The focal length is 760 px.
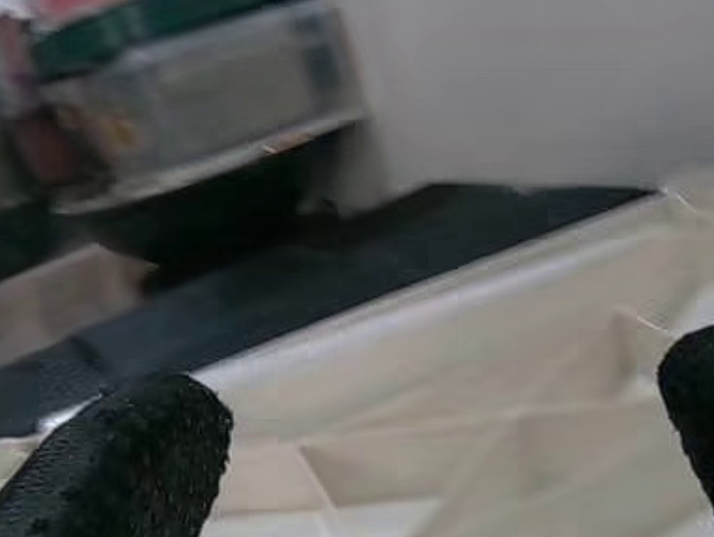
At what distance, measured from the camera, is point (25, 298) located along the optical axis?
1.13 meters

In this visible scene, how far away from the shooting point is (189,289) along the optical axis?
766 millimetres

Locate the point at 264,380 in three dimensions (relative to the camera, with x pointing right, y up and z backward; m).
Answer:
(-0.048, -0.058, -0.396)

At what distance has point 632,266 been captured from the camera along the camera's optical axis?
42.5cm

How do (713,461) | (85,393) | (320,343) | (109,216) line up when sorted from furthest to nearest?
1. (109,216)
2. (85,393)
3. (320,343)
4. (713,461)

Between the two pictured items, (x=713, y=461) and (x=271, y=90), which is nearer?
(x=713, y=461)

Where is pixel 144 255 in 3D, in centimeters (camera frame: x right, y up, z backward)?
(-26.0, 1.5, -95.8)

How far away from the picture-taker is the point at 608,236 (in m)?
0.45

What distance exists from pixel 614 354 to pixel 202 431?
11.88 inches

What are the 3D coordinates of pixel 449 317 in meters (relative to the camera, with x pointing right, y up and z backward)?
(0.050, -0.027, -0.413)

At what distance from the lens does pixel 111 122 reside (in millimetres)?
969

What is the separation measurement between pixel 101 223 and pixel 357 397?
615mm

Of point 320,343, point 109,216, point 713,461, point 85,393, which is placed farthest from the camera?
point 109,216

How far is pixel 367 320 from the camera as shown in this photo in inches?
16.66

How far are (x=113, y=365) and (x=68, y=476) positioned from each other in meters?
0.56

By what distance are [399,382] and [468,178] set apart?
0.48 metres

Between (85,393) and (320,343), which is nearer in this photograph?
(320,343)

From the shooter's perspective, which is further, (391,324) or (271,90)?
(271,90)

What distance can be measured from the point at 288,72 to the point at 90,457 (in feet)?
2.95

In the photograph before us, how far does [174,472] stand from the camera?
85 mm

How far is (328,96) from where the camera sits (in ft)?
3.16

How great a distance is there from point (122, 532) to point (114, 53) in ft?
2.99

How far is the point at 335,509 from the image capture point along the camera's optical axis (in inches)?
12.49
